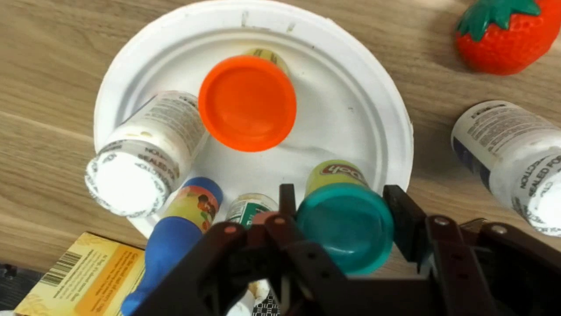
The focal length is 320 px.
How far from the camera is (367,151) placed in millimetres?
222

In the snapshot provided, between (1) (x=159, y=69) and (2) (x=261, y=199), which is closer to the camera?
(1) (x=159, y=69)

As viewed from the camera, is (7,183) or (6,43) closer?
(6,43)

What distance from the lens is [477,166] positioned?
0.600 feet

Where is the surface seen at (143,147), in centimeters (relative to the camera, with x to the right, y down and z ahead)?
(-6.7, -0.6, 15.6)

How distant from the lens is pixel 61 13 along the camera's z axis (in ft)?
0.67

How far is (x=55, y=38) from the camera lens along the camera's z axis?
0.690 ft

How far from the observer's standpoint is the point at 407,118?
0.641 ft

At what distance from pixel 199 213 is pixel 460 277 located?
166 millimetres

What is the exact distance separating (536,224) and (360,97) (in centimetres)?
11.0

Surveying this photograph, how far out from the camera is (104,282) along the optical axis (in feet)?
0.83

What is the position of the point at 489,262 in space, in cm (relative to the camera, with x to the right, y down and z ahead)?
(7.3, 3.6, 11.4)

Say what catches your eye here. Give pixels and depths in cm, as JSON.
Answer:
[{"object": "orange-lidded tub", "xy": [247, 103], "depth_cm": 16.5}, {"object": "blue bottle", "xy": [175, 238], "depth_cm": 19.3}, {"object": "green-labelled white bottle", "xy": [252, 206], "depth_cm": 23.8}, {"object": "teal lid", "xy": [344, 230], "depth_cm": 16.0}, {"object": "plate", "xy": [333, 114], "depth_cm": 21.8}]

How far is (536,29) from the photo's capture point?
14.9 centimetres

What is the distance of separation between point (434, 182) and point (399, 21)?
0.384ft

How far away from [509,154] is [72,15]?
0.868 ft

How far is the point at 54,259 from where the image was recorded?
30.8 centimetres

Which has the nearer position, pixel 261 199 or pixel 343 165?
pixel 343 165
